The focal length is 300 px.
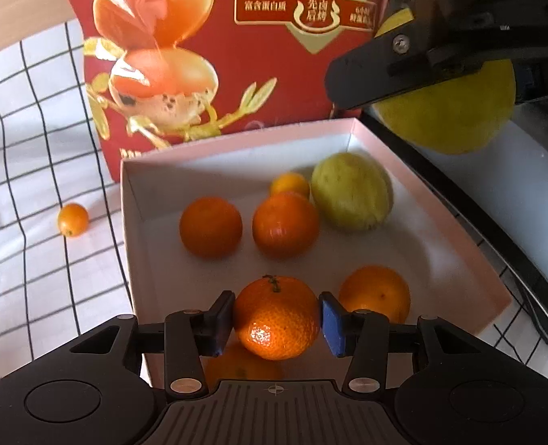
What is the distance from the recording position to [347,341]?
3.84 inches

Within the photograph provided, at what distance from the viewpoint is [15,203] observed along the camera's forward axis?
20.3cm

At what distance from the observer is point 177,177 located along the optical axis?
8.58 inches

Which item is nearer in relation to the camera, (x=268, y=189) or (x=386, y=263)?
(x=386, y=263)

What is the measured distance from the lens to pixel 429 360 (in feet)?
0.213

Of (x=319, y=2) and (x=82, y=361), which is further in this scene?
(x=319, y=2)

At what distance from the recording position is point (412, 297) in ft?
0.680

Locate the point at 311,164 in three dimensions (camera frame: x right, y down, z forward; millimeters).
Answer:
(33, -51, 261)

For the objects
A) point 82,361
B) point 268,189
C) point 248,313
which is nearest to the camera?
point 82,361

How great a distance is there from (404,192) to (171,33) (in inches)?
8.07

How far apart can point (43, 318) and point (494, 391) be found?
10.43 inches

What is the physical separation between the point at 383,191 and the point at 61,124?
30.8 cm

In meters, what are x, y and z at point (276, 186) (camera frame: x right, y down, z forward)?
(0.002, -0.029, 0.241)

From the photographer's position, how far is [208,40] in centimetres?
17.4

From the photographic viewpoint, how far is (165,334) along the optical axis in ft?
0.266

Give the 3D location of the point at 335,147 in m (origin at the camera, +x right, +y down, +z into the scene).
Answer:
(0.054, -0.066, 0.257)

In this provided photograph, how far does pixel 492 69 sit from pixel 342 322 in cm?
9.8

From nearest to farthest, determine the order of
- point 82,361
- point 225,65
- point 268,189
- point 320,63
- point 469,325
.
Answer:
point 82,361, point 469,325, point 225,65, point 320,63, point 268,189

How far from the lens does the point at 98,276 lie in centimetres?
20.6

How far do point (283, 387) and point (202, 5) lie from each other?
20.8 centimetres

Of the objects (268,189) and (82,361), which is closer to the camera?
(82,361)

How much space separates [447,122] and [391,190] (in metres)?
0.158

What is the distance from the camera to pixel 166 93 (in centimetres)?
19.6
